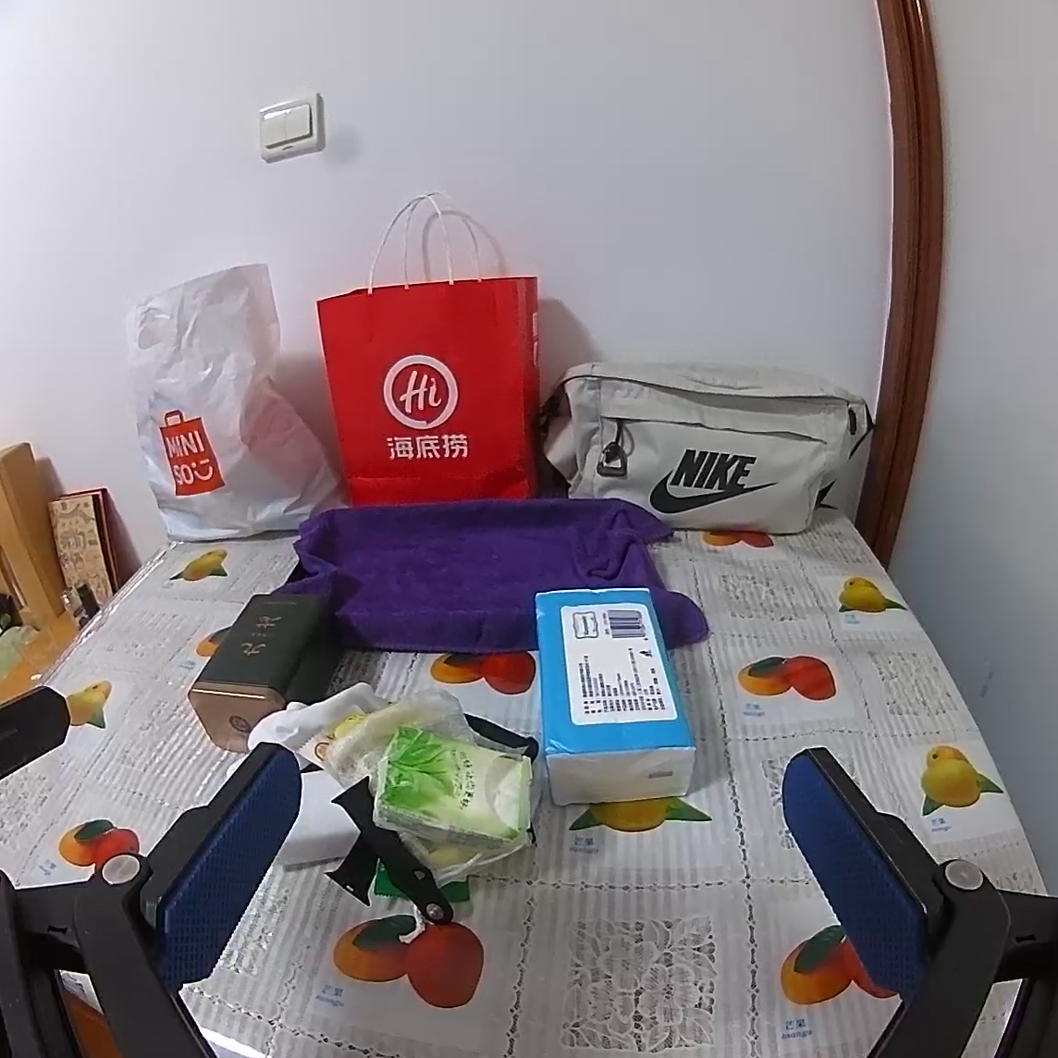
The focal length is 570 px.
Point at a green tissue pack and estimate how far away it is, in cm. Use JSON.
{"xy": [458, 790], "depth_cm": 27.2}
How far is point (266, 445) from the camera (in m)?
0.58
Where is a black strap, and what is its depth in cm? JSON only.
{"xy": [393, 859], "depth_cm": 28.1}
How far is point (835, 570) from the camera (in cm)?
56.7
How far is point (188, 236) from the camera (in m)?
0.58
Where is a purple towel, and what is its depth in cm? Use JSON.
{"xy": [476, 577], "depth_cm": 55.7}
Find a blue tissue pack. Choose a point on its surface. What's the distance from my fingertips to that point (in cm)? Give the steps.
Where the fingertips would meet: pixel (548, 743), depth ≈ 12.9 cm
Blue tissue pack: pixel (610, 688), depth ≈ 35.2 cm
Ahead = object depth - fingertip depth = 35.2 - 12.9 = 22.3 cm
Right of the fingertips ≈ 4.1 cm
Down from the fingertips ≈ 2.8 cm
Distance = √(ahead² + right² + down²) = √(22.3² + 4.1² + 2.8²) = 22.8 cm
